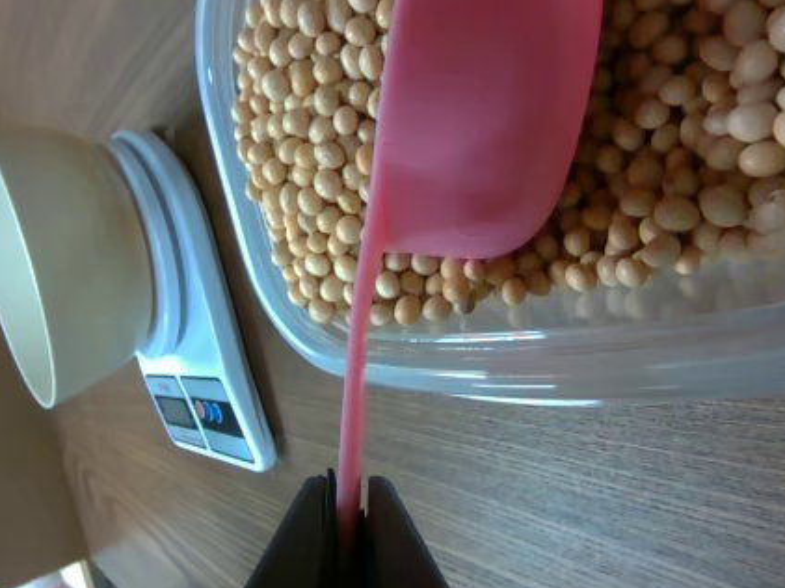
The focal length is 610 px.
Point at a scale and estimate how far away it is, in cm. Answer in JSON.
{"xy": [192, 360], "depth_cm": 36.5}
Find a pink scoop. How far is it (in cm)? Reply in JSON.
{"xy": [497, 13], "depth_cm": 9.3}
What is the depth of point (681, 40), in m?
0.105
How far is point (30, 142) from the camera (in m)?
0.303
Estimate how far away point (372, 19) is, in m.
0.129
